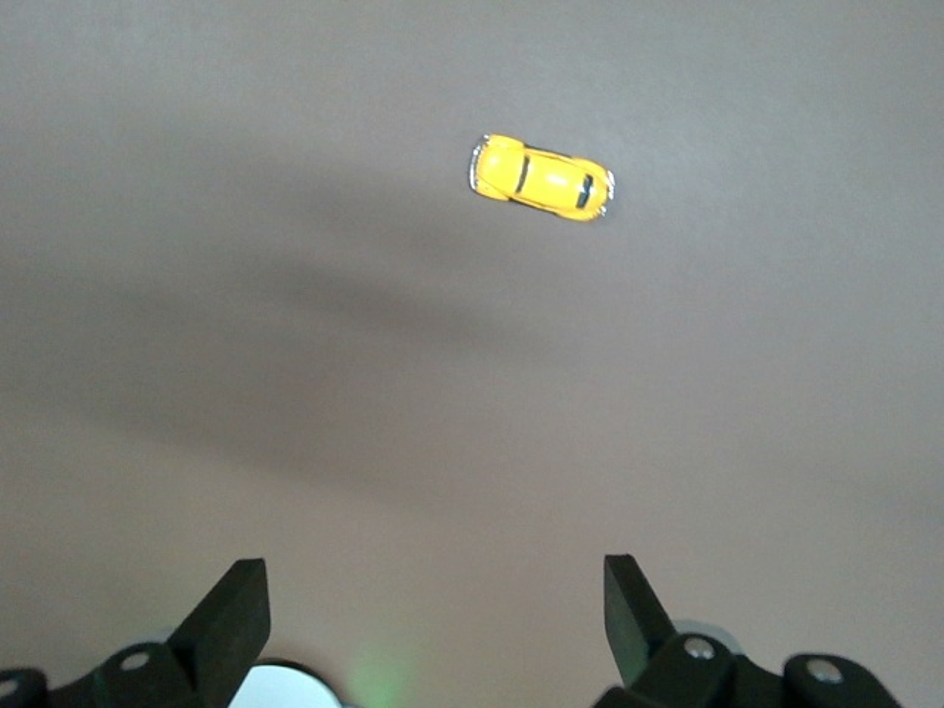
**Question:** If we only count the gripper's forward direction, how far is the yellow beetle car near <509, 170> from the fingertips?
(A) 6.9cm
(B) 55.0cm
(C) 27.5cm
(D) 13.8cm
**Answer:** (C) 27.5cm

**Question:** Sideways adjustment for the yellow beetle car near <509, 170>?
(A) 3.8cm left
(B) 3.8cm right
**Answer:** (B) 3.8cm right

